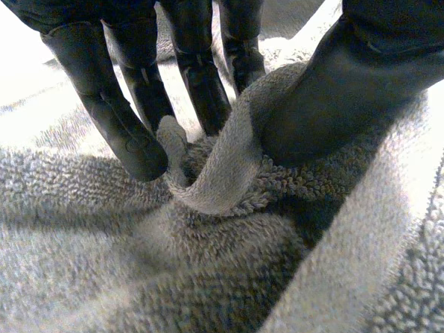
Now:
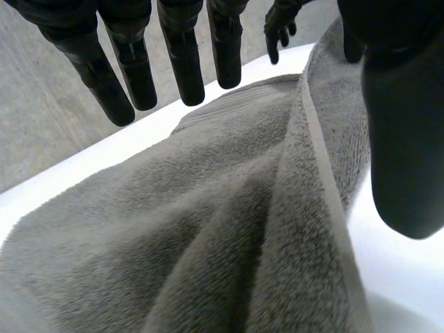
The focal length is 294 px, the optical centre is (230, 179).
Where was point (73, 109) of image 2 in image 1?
out of view
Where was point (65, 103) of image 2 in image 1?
out of view
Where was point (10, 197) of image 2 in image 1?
out of view
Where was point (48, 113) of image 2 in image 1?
out of view
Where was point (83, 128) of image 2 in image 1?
out of view
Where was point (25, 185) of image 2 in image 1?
out of view
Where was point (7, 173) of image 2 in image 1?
out of view
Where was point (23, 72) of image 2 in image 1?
out of view
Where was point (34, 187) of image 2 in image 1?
out of view
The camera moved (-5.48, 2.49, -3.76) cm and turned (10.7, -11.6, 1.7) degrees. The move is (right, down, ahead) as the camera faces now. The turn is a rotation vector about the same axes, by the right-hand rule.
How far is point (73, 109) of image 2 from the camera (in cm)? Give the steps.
In image 1: out of view, so can't triangulate
Depth ~ 67.1 cm
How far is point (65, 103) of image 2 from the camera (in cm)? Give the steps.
In image 1: out of view, so can't triangulate
Depth ~ 65.9 cm
